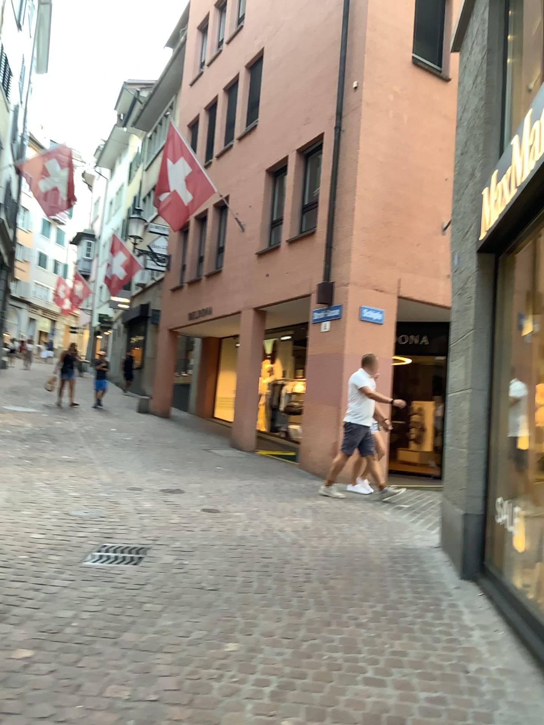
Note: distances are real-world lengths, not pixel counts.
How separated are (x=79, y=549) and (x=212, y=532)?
1.09 meters

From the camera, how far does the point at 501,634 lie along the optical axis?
319 centimetres

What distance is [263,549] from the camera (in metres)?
4.52

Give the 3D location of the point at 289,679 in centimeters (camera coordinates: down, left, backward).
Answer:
(140, -8, -260)

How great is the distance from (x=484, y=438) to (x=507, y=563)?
878 mm

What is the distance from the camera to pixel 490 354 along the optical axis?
443 centimetres

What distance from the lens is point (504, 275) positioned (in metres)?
4.50

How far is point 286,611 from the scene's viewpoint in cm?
336

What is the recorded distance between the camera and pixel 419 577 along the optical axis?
13.5ft

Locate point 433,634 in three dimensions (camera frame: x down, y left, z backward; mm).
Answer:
(1464, -851, -3162)

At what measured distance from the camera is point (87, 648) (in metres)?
2.78

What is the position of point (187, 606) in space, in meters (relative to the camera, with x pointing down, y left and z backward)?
(1.39, 0.46, -3.34)

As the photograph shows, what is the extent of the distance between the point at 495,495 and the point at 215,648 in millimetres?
2413

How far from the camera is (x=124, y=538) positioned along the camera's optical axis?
14.9 feet

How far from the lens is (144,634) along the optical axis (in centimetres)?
295
